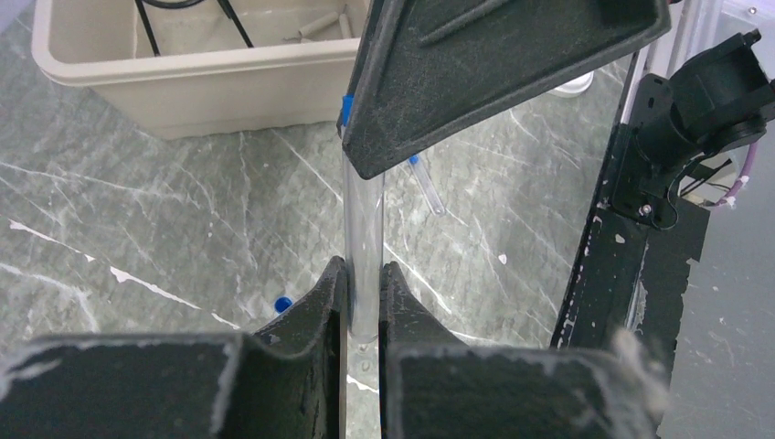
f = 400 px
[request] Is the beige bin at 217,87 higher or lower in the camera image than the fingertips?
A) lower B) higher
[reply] B
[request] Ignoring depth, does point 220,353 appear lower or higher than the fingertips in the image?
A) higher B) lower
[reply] B
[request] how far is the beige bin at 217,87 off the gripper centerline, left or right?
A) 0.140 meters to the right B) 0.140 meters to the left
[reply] B
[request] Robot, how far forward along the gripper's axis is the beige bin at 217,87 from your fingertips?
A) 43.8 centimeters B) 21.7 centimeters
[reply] B
